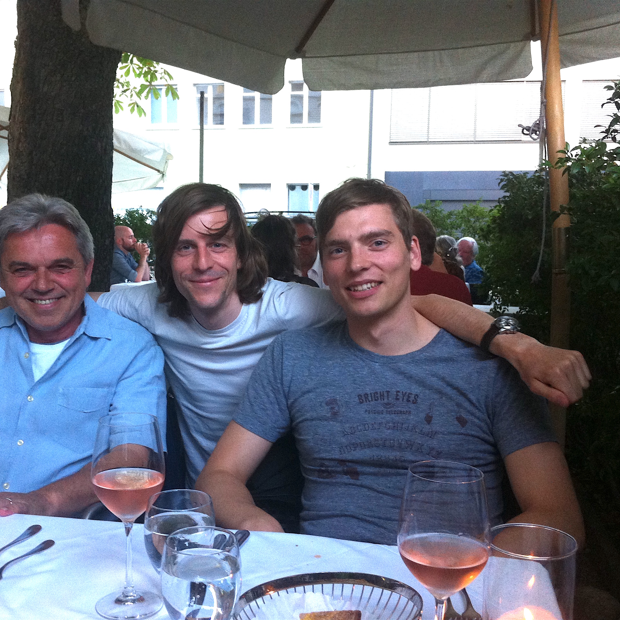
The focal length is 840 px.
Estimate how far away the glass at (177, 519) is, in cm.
106.2
